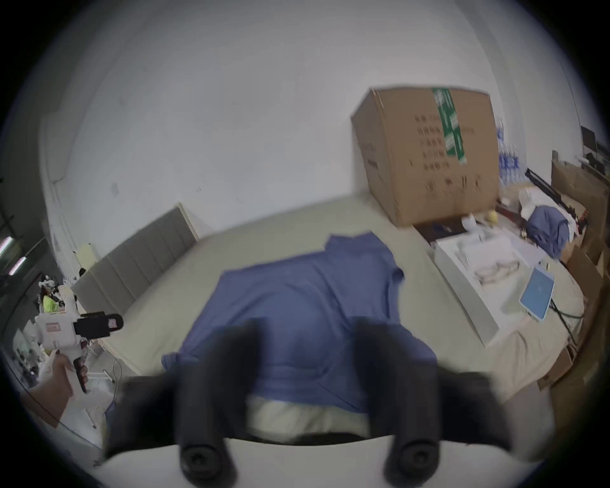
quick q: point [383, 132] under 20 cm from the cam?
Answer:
Nope.
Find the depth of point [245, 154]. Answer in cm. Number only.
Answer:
111.3
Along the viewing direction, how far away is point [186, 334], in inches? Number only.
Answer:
17.7
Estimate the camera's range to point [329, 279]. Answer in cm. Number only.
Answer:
49.8
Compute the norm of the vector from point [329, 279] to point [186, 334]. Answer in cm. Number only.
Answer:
48.6
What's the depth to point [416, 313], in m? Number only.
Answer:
0.315
